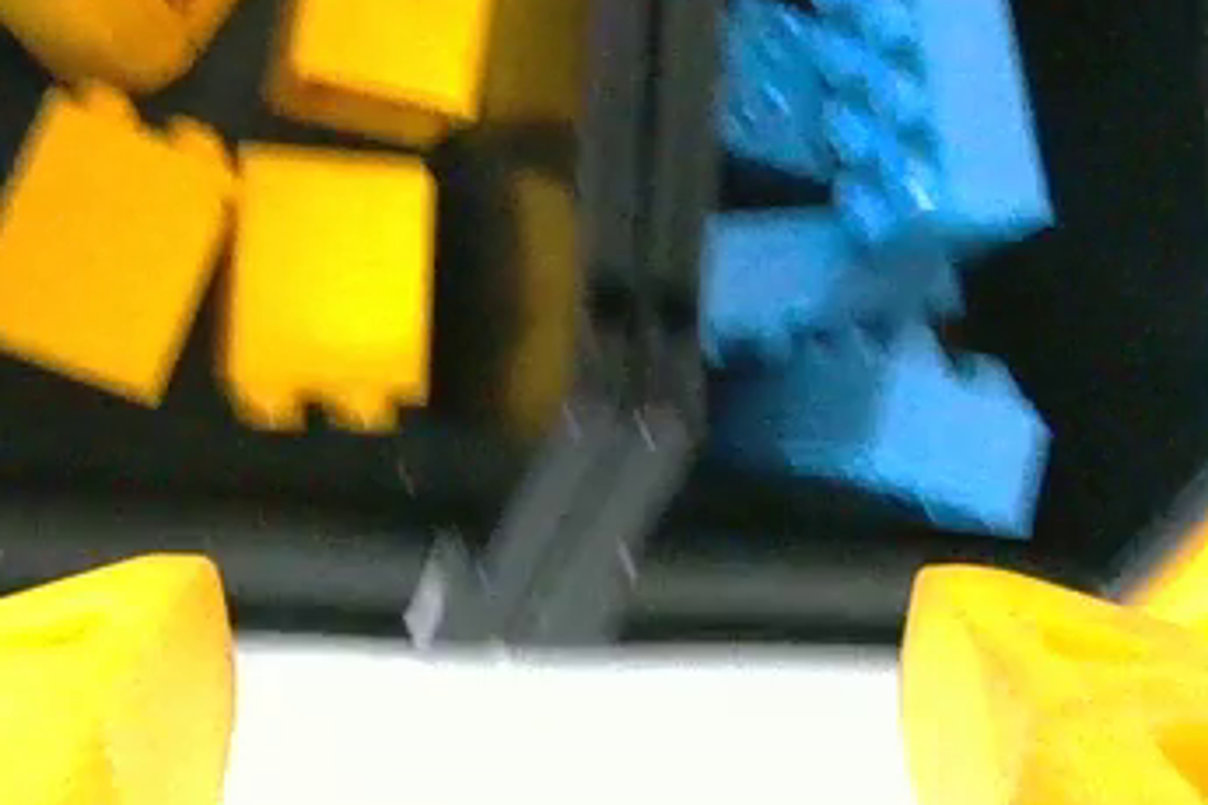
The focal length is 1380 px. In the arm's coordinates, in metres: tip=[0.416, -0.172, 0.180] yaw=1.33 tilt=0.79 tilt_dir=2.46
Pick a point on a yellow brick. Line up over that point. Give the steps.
Yellow brick: pixel (89, 267)
Where the gripper would land: (252, 535)
Gap right in the image ≈ -0.025 m
Gap up in the image ≈ 0.040 m
Image right, in the arm's axes = (cos(yaw), sin(yaw)) = (cos(1.33), sin(1.33)) = (0.238, 0.971)
Image up, in the arm's axes = (-sin(yaw), cos(yaw)) = (-0.971, 0.238)
Move = gap right * image right + gap up * image up = -0.025 * (0.238, 0.971) + 0.040 * (-0.971, 0.238) = (-0.045, -0.015) m
Goal = tip + move = (0.416, -0.172) + (-0.045, -0.015) = (0.371, -0.187) m
Distance to move = sqrt((-0.045)^2 + (-0.015)^2) = 0.047 m
Lined up before moving (within 0.02 m)? 0.047 >= 0.02, so no
